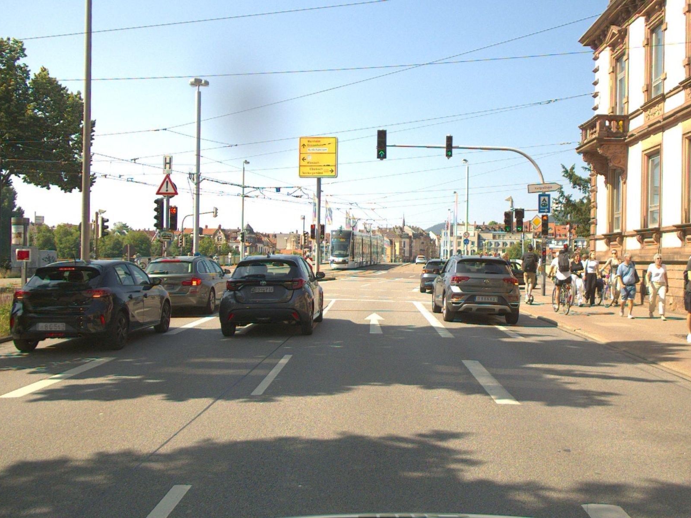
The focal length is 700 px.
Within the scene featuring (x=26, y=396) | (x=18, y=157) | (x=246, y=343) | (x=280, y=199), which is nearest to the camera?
(x=26, y=396)

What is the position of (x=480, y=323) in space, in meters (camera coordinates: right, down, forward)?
(3.10, 1.43, 15.92)

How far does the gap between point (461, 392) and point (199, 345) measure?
556 cm

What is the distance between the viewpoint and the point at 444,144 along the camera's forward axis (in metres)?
28.5

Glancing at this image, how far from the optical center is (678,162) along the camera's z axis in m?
20.2

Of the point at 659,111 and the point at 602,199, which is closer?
the point at 659,111

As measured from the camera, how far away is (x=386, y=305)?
21.1 metres

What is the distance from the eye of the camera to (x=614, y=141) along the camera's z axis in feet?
79.4

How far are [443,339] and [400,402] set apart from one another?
18.3 feet

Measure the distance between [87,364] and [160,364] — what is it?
3.90 feet

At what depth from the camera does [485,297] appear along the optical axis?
15780mm

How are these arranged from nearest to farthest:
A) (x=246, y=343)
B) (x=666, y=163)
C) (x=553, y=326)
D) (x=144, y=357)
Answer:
(x=144, y=357) < (x=246, y=343) < (x=553, y=326) < (x=666, y=163)

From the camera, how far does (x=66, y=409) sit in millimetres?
7174

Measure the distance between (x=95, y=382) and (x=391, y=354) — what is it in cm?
432

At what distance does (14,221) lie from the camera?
6348 cm

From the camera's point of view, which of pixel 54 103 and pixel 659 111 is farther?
pixel 54 103

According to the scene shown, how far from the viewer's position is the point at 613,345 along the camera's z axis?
1251 cm

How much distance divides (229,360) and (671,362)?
6652 mm

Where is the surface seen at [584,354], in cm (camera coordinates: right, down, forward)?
(392, 150, 1129)

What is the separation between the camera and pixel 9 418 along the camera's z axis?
686 centimetres

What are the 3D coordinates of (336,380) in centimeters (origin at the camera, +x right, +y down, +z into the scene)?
(-11, 142, 855)

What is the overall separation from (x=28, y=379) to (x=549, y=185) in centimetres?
2346

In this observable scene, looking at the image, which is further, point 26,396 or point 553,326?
point 553,326
